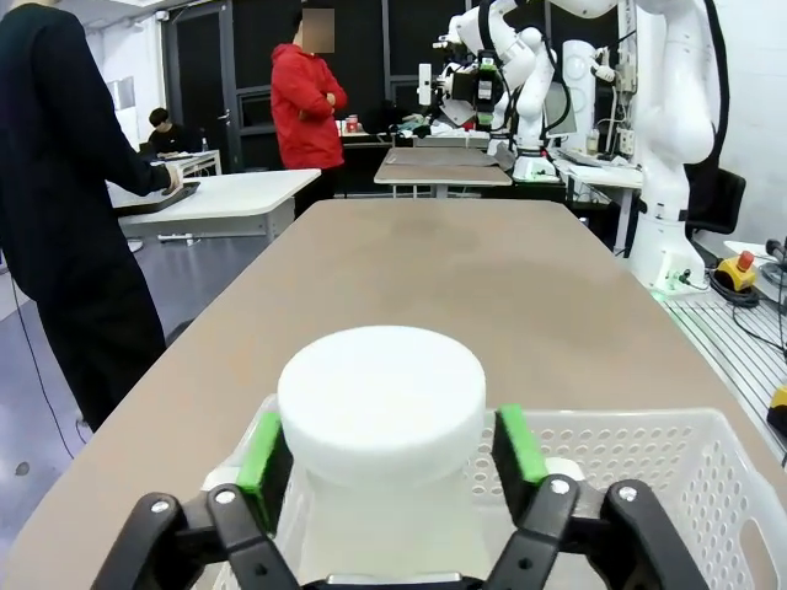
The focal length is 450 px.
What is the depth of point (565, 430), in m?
0.235
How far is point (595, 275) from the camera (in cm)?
59.8
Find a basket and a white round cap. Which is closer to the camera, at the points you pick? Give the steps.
Basket: pixel (686, 454), depth ≈ 23.4 cm
White round cap: pixel (384, 402), depth ≈ 10.2 cm
Comparison: 10.2 < 23.4
Answer: white round cap
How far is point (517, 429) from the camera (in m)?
0.126
